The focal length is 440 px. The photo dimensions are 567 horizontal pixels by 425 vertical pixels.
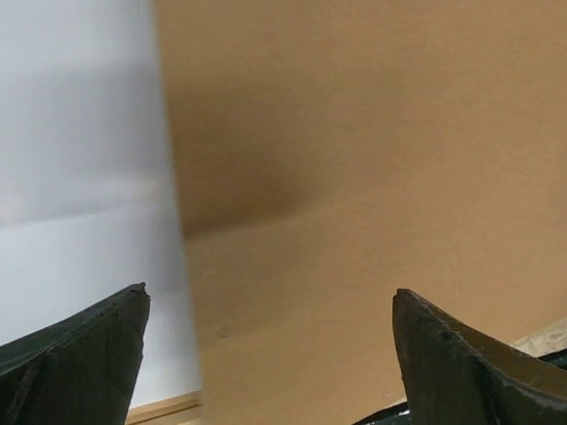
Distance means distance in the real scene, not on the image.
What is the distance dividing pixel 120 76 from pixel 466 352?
14.4 cm

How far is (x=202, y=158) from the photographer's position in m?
0.17

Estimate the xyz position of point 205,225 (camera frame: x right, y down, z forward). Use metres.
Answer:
(-0.032, 0.005, 0.184)

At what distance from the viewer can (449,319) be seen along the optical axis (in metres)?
0.11

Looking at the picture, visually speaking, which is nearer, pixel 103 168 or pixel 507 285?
pixel 103 168

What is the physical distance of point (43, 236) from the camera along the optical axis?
7.07 inches

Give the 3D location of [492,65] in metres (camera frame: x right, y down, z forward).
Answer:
(0.095, -0.067, 0.200)

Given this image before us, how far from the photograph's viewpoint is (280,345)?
23.5 cm

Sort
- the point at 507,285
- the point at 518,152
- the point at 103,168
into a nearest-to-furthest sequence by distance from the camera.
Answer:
the point at 103,168
the point at 518,152
the point at 507,285

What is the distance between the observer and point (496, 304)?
296 millimetres

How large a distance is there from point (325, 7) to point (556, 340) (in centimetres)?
35.6

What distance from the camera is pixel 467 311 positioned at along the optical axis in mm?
286

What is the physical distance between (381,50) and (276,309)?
0.425 ft

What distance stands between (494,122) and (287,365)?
0.549ft

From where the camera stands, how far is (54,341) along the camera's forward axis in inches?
3.68

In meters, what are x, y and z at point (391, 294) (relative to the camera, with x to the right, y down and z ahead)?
(0.061, 0.046, 0.248)

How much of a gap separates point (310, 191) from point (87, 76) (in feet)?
0.32

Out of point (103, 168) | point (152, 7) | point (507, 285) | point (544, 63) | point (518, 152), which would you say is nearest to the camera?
point (152, 7)

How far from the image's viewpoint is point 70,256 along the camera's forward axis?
188mm

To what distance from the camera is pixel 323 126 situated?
18.2cm

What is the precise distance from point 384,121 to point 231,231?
3.20 inches

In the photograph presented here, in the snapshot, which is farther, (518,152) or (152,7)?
(518,152)

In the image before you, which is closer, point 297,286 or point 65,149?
point 65,149
